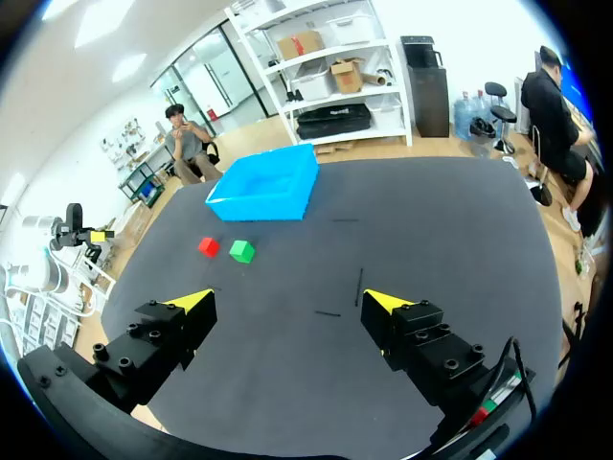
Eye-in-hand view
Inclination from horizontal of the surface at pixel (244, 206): 88 degrees
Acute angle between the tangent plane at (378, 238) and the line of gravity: 90 degrees
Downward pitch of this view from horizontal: 47 degrees
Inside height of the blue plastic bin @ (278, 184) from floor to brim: 70 millimeters
